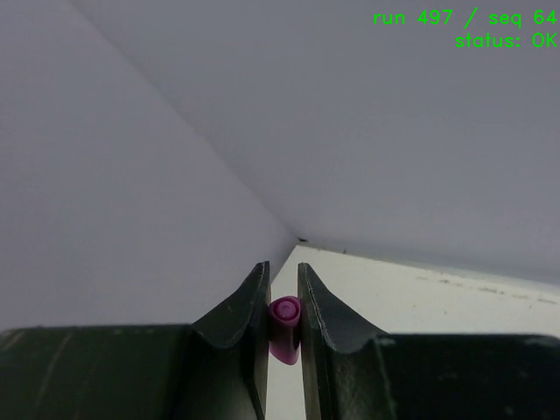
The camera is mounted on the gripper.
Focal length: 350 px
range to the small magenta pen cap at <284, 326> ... 4.5 inches
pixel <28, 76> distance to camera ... 23.5 inches
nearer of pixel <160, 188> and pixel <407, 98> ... pixel <407, 98>
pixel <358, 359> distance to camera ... 1.6 inches
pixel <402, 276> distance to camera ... 24.8 inches
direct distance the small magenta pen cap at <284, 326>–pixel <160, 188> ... 27.6 inches
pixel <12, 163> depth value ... 23.3 inches
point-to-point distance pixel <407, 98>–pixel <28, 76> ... 25.1 inches
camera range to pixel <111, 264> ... 27.5 inches
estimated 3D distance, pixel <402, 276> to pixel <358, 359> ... 24.9 inches
